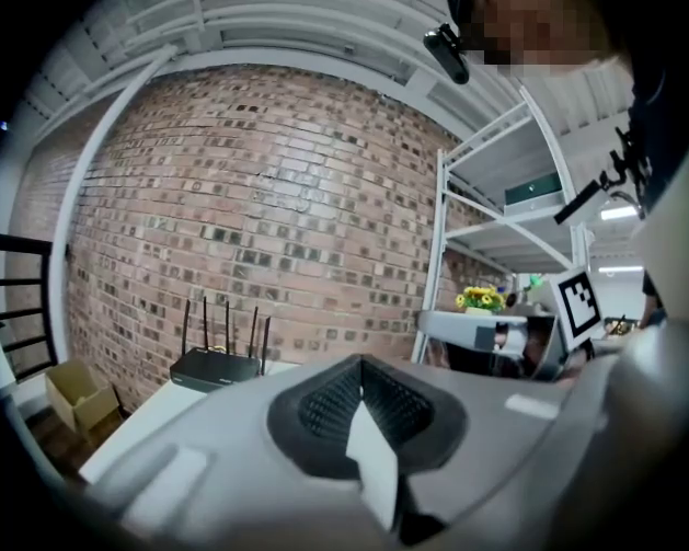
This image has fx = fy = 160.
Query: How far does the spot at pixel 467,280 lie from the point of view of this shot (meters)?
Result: Around 0.839 meters.
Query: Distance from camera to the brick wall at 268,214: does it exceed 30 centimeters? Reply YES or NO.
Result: YES
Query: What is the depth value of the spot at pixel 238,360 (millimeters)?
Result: It's about 455 millimeters away.
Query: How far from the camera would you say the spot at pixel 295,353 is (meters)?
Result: Approximately 0.615 meters.
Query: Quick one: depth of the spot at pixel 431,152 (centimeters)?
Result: Somewhere near 77.8 centimeters.
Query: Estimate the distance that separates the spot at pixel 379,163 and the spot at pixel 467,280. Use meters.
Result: Close to 0.819 meters.
